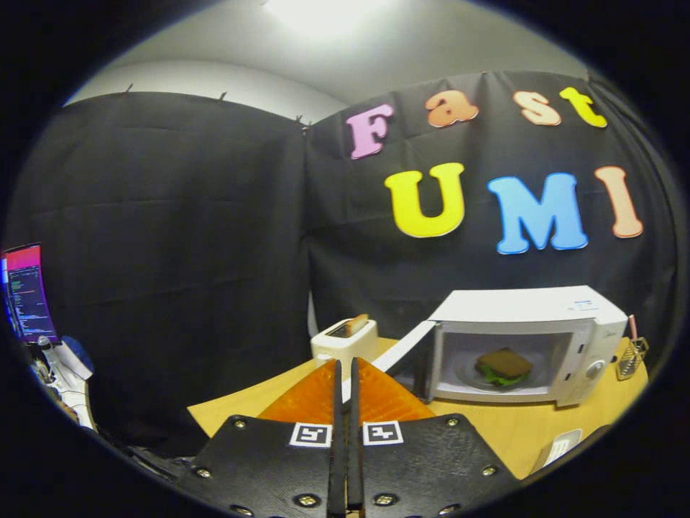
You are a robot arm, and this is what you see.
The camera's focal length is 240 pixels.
Q1. Say the depth of the white toaster. If something is missing from the image, reply 'not visible'.
A1. 55.4 centimeters

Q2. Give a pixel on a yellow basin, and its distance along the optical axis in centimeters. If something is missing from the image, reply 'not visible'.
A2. not visible

